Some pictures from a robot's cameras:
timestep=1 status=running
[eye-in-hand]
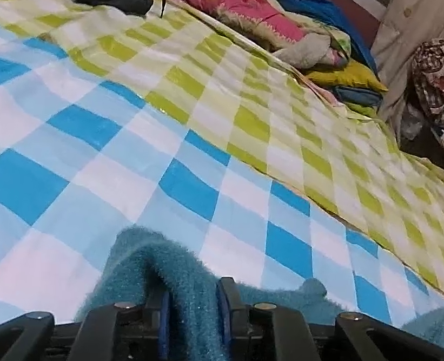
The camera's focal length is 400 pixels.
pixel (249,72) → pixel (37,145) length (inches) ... 23.7
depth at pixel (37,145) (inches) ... 11.2
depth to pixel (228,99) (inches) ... 23.0
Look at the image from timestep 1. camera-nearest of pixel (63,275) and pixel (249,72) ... pixel (63,275)
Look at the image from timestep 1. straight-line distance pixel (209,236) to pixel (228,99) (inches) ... 12.2
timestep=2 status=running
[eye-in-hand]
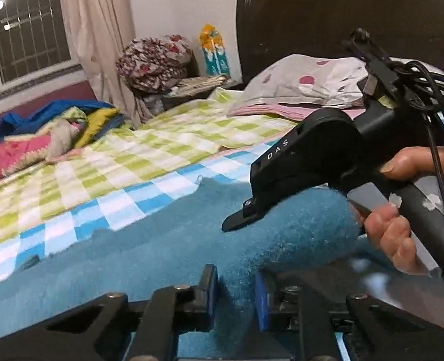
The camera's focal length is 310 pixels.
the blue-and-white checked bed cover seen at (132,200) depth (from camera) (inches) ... 20.8
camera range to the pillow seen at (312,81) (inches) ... 31.9
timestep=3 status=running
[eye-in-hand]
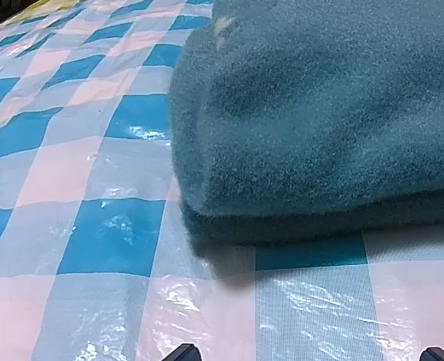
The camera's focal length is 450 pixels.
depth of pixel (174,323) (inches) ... 7.9
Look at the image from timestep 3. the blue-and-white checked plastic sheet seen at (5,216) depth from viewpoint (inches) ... 10.8
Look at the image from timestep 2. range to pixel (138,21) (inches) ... 84.1
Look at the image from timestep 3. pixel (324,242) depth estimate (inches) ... 8.7
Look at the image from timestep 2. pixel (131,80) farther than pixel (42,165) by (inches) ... 33.4
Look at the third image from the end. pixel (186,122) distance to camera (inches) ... 18.0
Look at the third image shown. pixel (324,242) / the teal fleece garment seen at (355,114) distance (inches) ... 2.6
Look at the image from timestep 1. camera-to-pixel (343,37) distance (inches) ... 64.0
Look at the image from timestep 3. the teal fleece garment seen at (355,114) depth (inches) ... 8.5
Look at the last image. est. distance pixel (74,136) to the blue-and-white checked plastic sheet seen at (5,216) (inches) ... 3.1
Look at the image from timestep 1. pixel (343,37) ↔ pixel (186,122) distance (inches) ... 55.6
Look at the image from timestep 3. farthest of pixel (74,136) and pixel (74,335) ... pixel (74,136)
